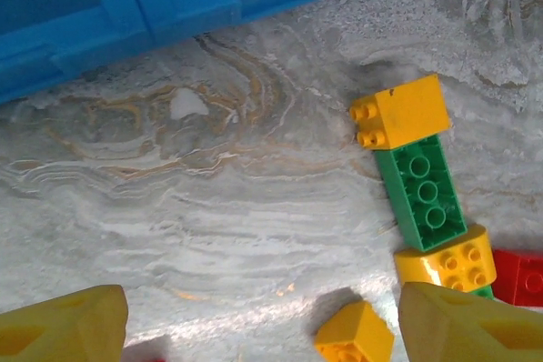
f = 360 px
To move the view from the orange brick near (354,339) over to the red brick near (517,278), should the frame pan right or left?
Right.
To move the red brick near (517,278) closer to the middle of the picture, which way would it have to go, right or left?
Left.
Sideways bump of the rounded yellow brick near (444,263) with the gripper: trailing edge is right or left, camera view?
Left.
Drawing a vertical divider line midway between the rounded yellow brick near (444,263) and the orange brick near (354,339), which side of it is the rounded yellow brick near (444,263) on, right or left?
Right.
